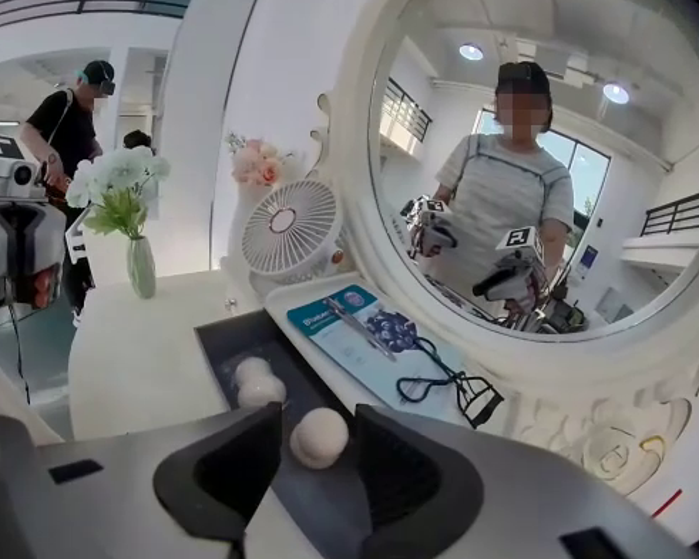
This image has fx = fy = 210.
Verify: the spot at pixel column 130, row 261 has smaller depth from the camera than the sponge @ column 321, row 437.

No

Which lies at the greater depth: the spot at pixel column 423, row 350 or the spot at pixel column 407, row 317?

The spot at pixel column 407, row 317

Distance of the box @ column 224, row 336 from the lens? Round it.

17 centimetres

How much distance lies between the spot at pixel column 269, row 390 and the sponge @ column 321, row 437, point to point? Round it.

6 centimetres

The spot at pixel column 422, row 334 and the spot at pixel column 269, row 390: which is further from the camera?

The spot at pixel column 422, row 334

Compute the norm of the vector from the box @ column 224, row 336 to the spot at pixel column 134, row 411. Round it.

18 centimetres

